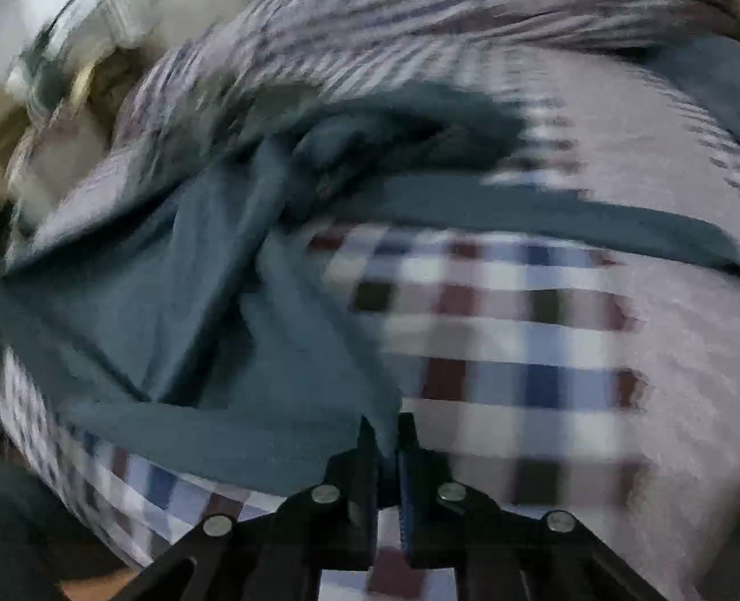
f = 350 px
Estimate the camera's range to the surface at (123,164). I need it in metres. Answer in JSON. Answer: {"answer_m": 0.697}
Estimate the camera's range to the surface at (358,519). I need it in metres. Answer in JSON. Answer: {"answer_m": 0.068}
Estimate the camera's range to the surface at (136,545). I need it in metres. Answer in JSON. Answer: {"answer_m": 0.134}
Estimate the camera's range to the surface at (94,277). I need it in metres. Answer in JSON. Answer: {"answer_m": 0.272}
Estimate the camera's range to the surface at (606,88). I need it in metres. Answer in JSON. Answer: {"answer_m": 0.373}
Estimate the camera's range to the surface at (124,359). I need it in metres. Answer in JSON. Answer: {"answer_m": 0.199}
